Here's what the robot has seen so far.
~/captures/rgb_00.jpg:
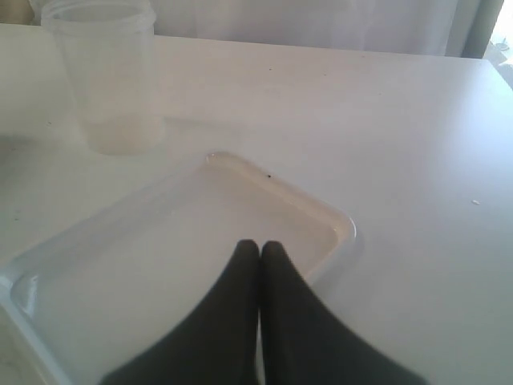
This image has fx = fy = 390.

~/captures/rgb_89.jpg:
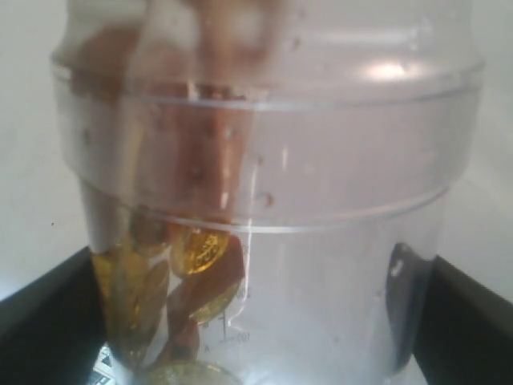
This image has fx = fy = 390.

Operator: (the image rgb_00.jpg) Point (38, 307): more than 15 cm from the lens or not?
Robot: yes
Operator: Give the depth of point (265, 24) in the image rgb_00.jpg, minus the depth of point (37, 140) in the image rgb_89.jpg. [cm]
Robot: 44 cm
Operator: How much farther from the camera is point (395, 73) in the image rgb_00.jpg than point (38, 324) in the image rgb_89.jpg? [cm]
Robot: 53 cm
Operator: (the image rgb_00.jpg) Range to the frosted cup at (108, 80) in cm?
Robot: about 33 cm
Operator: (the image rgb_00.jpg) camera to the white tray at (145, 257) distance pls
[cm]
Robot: about 29 cm
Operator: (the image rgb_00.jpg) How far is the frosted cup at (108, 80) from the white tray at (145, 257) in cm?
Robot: about 15 cm
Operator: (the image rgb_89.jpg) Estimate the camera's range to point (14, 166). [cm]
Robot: about 27 cm
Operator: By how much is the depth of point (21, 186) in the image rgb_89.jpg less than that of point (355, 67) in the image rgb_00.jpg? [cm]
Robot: 34 cm
